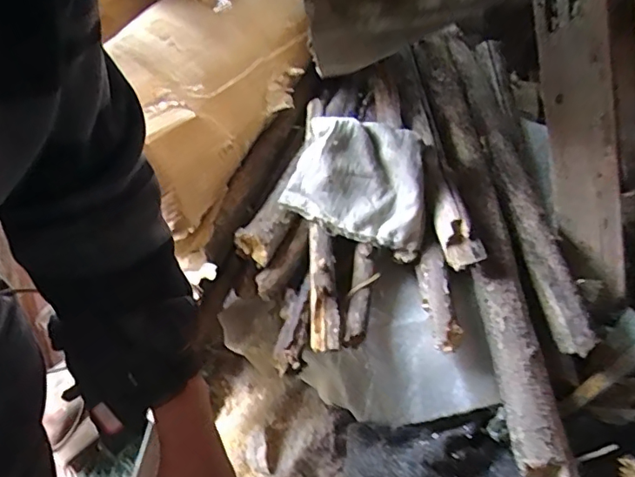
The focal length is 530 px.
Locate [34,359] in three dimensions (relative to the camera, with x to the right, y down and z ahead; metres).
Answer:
(-0.296, 0.126, 0.553)

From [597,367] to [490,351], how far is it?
0.499 ft

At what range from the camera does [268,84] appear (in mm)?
779

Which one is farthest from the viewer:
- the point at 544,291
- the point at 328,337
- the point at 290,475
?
the point at 290,475

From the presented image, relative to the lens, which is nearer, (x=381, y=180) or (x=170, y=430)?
(x=170, y=430)

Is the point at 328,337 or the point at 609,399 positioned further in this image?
the point at 609,399

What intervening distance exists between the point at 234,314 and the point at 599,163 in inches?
19.59

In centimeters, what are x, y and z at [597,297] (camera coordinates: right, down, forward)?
(36.6, 7.7, 69.2)

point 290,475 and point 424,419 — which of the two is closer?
point 424,419

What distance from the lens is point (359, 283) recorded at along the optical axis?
63.5cm

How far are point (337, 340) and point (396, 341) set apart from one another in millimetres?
87

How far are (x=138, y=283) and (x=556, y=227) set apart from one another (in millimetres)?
545

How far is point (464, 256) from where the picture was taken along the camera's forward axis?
0.624 m

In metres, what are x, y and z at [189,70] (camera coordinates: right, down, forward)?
(-0.170, -0.223, 0.701)

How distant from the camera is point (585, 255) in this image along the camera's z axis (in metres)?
0.697

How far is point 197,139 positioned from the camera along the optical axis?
65.6cm

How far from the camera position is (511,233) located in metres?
0.686

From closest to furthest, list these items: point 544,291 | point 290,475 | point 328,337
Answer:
point 328,337
point 544,291
point 290,475

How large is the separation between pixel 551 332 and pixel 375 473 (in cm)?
26.2

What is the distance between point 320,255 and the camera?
61.6 cm

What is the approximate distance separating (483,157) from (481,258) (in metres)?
0.182

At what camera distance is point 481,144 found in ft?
2.438

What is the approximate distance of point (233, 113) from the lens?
70.8 cm
